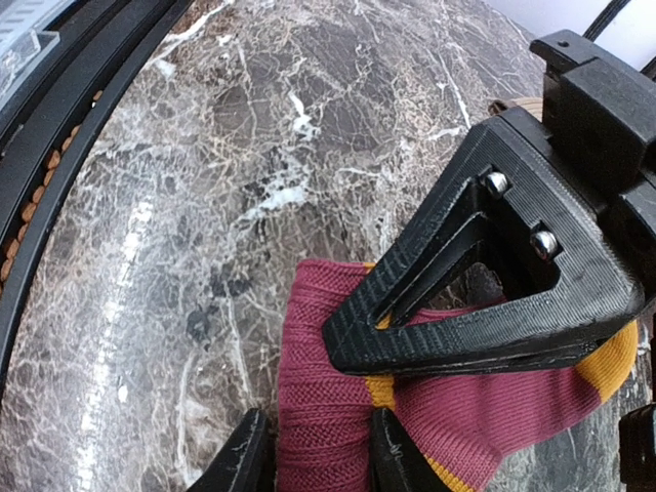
I need to know: is the point at x=557, y=474 over 7 centimetres from the camera? Yes or no?
Yes
Find the real distance, not the image one, between the point at x=557, y=474 and the point at x=268, y=437. Tell me briefly.
approx 14.1 centimetres
Looking at this photo, what's the depth of the point at x=331, y=243? Tell me briefly.
13.2 centimetres or so.
I want to know how far the point at x=65, y=249 is from the camera. Tell me briefly.
9.9 centimetres, roughly.
What's the range from the camera to the point at x=268, y=437? Tell me briefly.
9.4 centimetres.
Of the point at x=127, y=384 and the point at x=38, y=76, which lies nearer to the camera? Tell me briefly.
The point at x=127, y=384.
Please report the distance between the lens and the point at x=175, y=322. Tell me briefly.
Roughly 10.2 centimetres.
How far would I have to move to get from the point at x=127, y=384 to the point at x=331, y=243 in a straight line? Tell me briefly.
Somewhere around 8.7 centimetres.
